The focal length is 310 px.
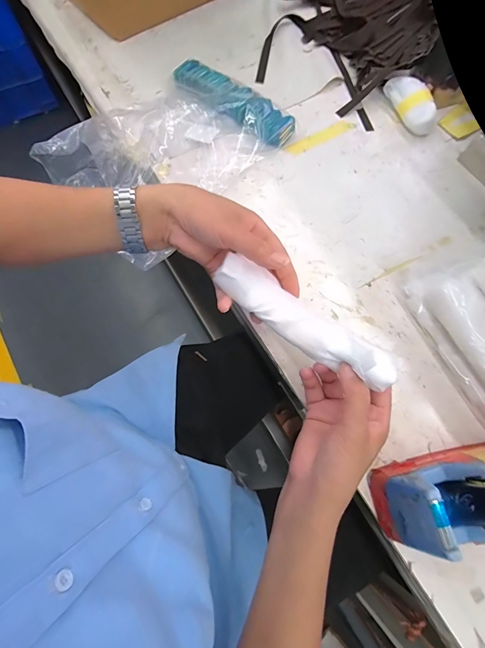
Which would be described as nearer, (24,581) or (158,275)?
(24,581)

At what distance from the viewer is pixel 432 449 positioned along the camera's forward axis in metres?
0.376

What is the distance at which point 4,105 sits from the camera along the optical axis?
1384mm

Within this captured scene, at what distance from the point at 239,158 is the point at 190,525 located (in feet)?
1.660

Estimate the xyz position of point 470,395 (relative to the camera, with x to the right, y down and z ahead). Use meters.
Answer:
(0.287, 0.090, 0.389)

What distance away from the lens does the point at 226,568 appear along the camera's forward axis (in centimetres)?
37.7

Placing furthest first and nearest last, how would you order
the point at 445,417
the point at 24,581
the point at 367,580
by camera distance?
the point at 367,580
the point at 445,417
the point at 24,581

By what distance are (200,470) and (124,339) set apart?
0.972 meters

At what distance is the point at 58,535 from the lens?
0.637 ft

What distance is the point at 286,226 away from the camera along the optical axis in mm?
466

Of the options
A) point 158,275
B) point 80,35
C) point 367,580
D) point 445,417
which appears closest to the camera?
point 445,417

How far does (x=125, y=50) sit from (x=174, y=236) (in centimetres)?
52.2

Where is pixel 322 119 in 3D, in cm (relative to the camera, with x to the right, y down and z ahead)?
(14.3, -36.6, 55.2)

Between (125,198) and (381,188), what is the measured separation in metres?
0.412

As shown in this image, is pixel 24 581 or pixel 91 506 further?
pixel 91 506

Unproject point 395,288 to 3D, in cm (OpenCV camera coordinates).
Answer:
(22.2, -5.2, 44.8)

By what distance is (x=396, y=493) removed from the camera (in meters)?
0.316

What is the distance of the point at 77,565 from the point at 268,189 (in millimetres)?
493

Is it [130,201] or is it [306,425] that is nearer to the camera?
[130,201]

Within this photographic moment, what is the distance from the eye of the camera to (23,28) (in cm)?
115.5

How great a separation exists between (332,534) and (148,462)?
0.605 feet

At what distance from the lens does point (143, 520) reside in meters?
0.259

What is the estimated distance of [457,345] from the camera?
1.280ft
